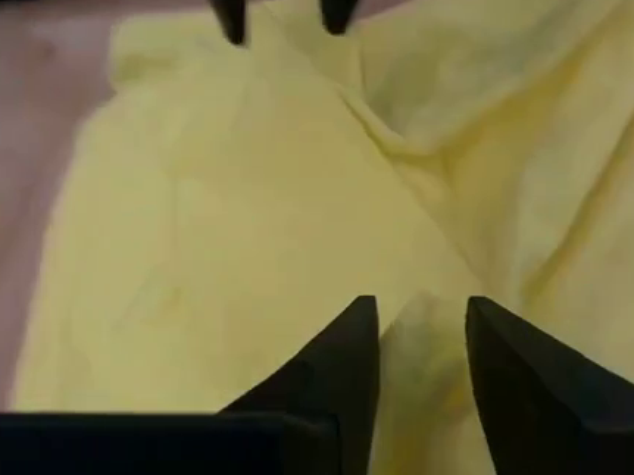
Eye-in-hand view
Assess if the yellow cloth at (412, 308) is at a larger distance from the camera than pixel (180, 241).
no
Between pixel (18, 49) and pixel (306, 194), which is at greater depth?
pixel (18, 49)
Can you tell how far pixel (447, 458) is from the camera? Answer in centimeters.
13.9
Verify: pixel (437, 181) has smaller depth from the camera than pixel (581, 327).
no
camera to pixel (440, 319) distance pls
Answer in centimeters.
15.7
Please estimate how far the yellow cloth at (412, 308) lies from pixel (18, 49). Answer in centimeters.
32.2
